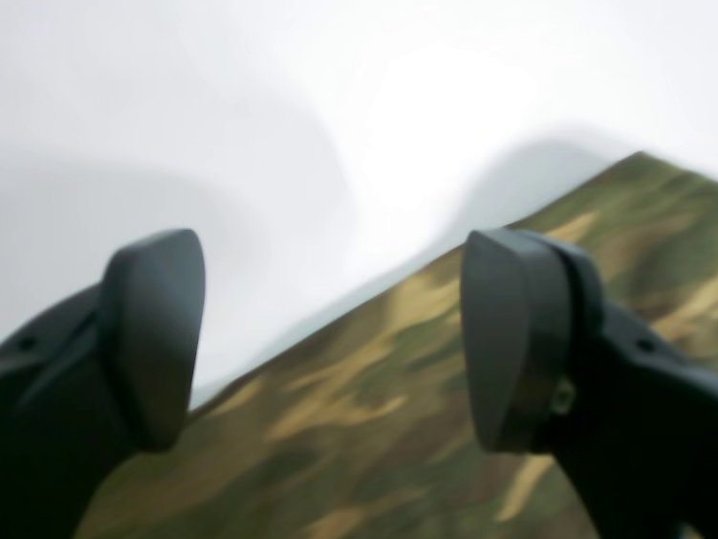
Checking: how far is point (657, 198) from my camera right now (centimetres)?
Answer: 18.3 centimetres, roughly.
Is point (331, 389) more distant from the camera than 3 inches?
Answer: Yes
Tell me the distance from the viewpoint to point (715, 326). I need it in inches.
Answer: About 7.0 inches from the camera.
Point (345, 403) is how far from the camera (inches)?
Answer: Roughly 6.0 inches from the viewpoint.
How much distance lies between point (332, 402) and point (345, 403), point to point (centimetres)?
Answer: Around 0.4 centimetres, point to point.
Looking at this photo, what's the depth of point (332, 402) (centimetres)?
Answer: 15.3 centimetres from the camera.
